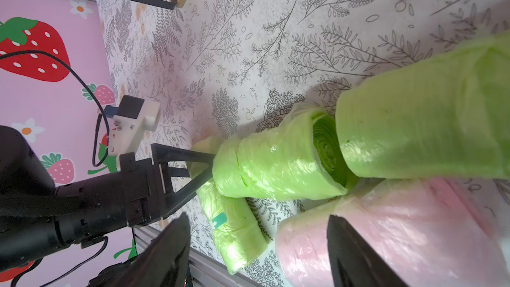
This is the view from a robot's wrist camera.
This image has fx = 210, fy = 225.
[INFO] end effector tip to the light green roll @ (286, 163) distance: 59 mm
